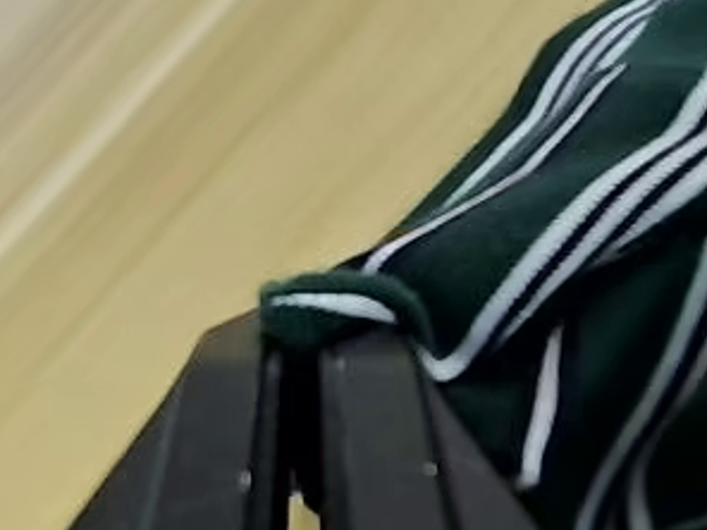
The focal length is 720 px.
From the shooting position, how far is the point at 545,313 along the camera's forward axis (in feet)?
0.283

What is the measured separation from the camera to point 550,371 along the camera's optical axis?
8.5 centimetres

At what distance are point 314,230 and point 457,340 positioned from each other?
7.6cm

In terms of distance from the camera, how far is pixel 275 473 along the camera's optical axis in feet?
0.202

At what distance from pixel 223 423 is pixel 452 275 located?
3.6cm

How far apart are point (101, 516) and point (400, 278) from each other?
4.5 centimetres

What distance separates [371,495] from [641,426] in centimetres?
3.3

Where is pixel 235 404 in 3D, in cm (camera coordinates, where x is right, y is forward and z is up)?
(-1.1, 6.6, -1.3)

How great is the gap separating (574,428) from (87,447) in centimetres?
11.6

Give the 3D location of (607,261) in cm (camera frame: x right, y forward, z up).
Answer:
(2.9, 8.8, 0.1)

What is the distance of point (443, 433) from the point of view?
0.207ft

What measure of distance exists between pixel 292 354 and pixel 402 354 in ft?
0.041

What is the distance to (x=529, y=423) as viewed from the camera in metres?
0.083

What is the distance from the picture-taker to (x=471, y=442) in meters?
0.063

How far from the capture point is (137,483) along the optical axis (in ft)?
0.195

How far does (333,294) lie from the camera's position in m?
0.082

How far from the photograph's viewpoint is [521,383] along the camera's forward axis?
8.6cm

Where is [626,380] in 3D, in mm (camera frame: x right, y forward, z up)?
(28, 79, -12)
